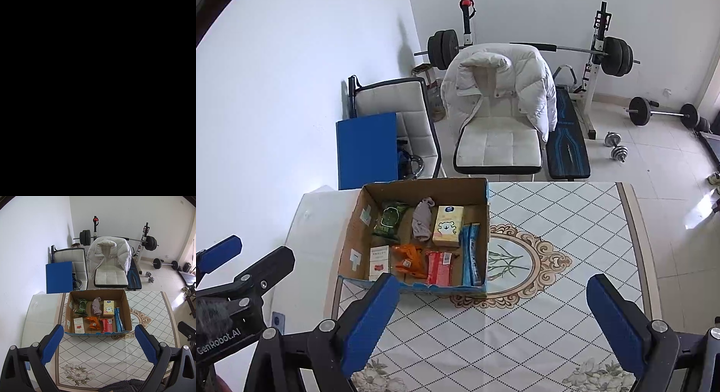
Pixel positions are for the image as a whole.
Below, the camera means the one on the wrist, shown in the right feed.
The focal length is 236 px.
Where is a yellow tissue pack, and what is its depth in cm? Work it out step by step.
Position in the image: (449, 225)
Edges: (443, 246), (451, 206)
Size in pixels = sqrt((451 - 443)^2 + (246 - 206)^2) = 41 px
Actual size: about 10.0 cm
Distance = focal length * actual size / size in pixels = 236 * 10.0 / 41 = 57.6 cm
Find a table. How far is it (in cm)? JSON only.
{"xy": [533, 332], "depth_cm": 46.3}
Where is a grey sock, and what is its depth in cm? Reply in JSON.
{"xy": [422, 219], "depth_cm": 57.8}
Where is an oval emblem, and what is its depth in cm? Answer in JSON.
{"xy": [514, 263], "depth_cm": 55.1}
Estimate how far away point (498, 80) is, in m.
1.096
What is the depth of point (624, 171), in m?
1.585
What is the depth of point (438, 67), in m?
1.456
